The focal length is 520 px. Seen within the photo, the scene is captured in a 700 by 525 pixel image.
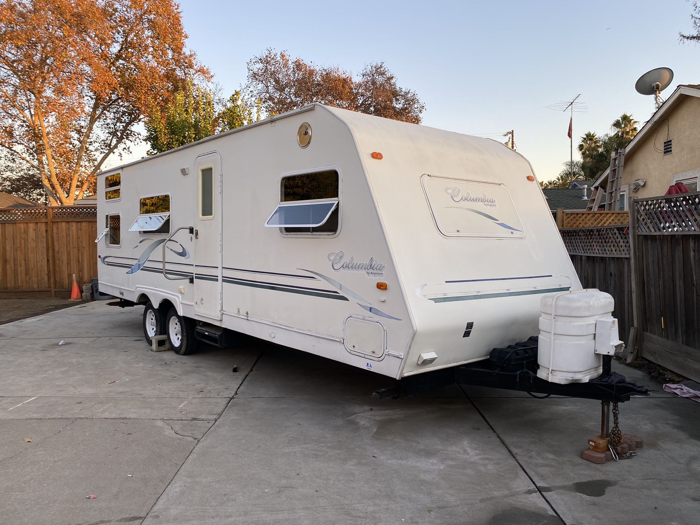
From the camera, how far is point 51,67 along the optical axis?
16.9 metres

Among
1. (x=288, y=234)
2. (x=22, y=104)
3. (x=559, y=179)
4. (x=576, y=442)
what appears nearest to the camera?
(x=576, y=442)

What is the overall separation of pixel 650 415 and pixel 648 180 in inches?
417

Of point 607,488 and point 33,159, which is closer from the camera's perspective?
point 607,488

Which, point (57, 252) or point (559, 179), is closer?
point (57, 252)

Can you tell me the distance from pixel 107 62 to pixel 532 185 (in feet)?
56.6

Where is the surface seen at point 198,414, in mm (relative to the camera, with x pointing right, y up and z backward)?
(-1483, -1490, -5109)

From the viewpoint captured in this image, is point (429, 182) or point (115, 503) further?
point (429, 182)

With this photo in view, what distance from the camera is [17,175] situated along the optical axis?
1120 inches

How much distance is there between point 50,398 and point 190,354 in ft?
6.89

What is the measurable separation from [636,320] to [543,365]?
338 centimetres

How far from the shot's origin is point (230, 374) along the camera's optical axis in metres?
6.54

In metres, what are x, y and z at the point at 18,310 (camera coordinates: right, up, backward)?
(-7.70, -1.12, -12.14)

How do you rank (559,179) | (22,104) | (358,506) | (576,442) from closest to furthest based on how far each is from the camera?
(358,506) < (576,442) < (22,104) < (559,179)

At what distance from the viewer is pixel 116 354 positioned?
25.1 feet

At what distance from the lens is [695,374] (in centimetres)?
535

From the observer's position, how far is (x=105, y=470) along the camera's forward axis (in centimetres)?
390

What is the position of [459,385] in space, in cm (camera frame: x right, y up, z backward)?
(126, -142, -600)

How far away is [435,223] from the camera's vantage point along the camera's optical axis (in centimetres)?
450

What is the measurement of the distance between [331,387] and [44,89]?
1646 cm

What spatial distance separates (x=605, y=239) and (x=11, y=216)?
14.5 metres

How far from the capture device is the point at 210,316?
656 cm

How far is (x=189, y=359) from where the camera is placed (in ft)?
24.0
